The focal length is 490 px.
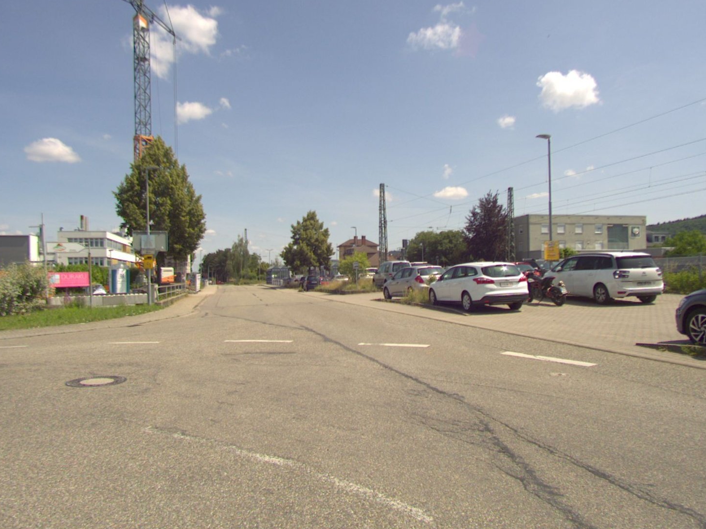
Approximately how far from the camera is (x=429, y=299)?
17.4 m

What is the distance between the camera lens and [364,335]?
1159 centimetres

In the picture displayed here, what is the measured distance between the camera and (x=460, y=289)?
50.4 feet

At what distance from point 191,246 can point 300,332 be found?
2510 cm

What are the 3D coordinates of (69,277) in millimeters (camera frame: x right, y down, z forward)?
(-24206, 1076, 40279)

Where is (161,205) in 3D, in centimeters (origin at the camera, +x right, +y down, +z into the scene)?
(-1322, -398, 3303)

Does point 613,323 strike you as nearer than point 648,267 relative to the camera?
Yes

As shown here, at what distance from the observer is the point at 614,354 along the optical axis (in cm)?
774

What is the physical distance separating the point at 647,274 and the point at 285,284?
171ft

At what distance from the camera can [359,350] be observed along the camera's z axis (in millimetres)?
9322

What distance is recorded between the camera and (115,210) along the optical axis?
3523 centimetres

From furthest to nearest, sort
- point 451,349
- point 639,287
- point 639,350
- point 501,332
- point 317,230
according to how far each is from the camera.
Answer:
point 317,230 > point 639,287 > point 501,332 > point 451,349 > point 639,350

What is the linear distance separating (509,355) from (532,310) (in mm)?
8102

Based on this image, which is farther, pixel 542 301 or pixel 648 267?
pixel 542 301

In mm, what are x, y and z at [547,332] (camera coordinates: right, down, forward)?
(4094, 1409, 10471)

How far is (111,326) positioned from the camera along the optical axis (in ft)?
52.1

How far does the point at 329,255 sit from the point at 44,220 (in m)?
41.5

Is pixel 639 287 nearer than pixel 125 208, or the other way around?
pixel 639 287

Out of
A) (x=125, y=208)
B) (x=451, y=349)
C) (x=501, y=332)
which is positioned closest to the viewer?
(x=451, y=349)

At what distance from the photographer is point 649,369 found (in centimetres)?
677

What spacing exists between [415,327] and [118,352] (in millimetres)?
7040

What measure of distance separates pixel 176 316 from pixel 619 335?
635 inches

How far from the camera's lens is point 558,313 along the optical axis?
1417 cm
